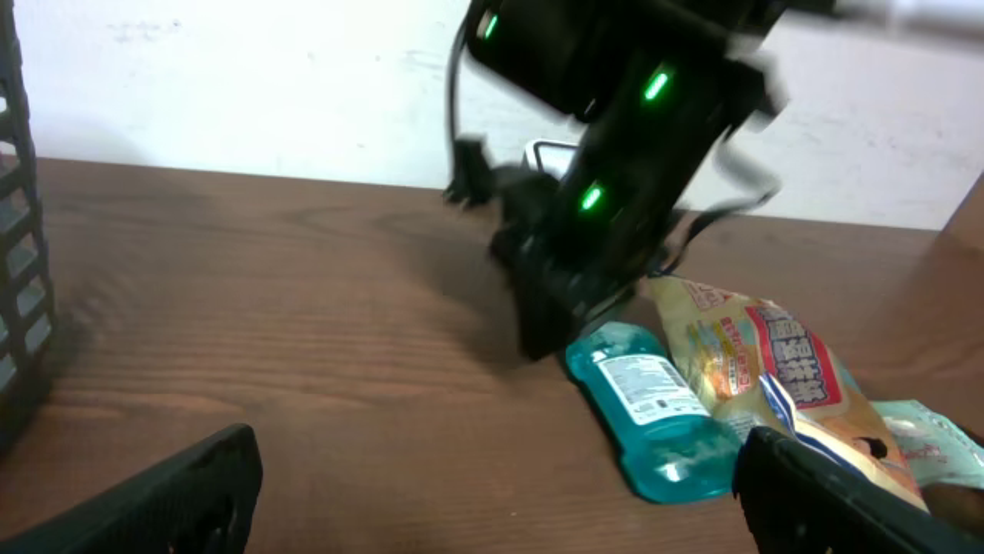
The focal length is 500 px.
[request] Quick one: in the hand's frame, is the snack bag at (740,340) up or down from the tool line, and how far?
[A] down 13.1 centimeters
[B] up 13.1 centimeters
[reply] A
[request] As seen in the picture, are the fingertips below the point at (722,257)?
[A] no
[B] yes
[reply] B
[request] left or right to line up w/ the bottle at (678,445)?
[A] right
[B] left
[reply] A
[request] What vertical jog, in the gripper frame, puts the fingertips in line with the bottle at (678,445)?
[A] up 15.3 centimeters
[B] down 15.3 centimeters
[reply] B
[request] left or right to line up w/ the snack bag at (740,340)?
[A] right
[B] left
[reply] A
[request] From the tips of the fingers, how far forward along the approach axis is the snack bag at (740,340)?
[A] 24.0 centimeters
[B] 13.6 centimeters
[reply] A
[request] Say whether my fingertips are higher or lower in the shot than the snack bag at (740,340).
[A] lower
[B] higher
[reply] A
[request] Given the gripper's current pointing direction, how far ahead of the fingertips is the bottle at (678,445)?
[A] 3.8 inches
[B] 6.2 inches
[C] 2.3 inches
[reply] B
